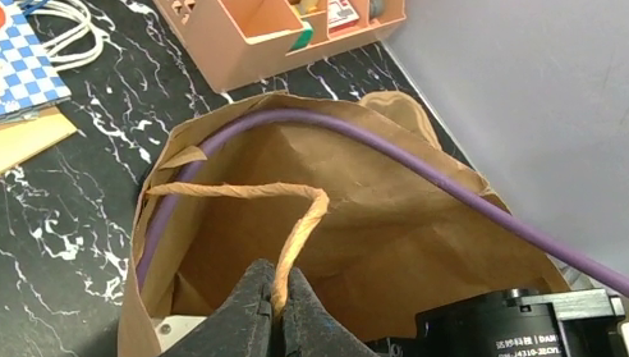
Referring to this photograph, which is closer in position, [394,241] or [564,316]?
[564,316]

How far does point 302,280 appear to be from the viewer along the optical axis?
4.94 inches

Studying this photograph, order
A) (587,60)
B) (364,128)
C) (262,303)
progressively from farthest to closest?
(587,60)
(364,128)
(262,303)

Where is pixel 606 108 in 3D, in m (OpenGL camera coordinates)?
(0.352, 0.084, -0.689)

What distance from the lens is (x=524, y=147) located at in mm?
777

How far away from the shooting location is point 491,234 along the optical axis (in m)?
0.281

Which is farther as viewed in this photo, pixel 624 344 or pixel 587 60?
pixel 587 60

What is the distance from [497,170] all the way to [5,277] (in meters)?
0.653

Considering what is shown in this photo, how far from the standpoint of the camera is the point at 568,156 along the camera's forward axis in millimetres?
743

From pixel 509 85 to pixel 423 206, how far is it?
530 millimetres

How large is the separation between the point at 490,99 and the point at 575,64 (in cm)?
12.2

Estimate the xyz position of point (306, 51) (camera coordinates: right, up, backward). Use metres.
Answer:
(-0.011, 0.149, -0.666)

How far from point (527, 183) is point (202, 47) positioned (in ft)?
1.599

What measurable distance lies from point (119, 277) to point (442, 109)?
0.538 meters

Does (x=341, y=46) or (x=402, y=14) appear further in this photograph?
(x=402, y=14)

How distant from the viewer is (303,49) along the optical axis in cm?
66.0

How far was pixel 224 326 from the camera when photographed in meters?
0.094

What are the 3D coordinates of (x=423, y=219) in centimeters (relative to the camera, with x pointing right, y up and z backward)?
(5.8, -2.2, -29.6)

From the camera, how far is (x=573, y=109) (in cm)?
71.5

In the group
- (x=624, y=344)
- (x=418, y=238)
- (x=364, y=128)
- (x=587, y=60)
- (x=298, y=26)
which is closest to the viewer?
(x=624, y=344)

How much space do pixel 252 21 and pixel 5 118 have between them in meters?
0.287

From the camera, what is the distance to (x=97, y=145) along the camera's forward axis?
1.678ft

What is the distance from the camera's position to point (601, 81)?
2.239ft
